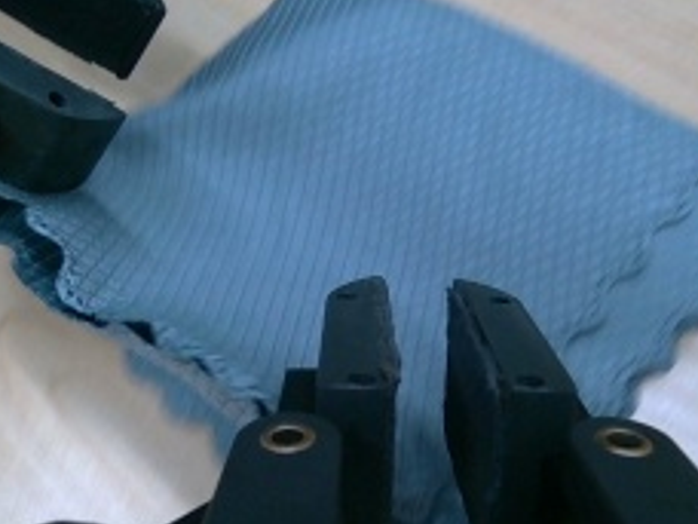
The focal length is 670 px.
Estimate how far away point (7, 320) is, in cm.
14.8
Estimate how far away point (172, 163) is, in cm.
14.6
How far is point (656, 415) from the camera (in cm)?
12.3
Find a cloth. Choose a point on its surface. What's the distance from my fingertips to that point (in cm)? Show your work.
Where the fingertips would meet: pixel (415, 354), depth ≈ 11.2 cm
Cloth: pixel (384, 142), depth ≈ 14.7 cm
Forward = object depth - fingertip depth = 14.7 - 11.2 = 3.5 cm
Right of the fingertips ≈ -0.4 cm
Down from the fingertips ≈ -4.5 cm
Distance = √(forward² + right² + down²) = √(3.5² + (-0.4)² + (-4.5)²) = 5.7 cm
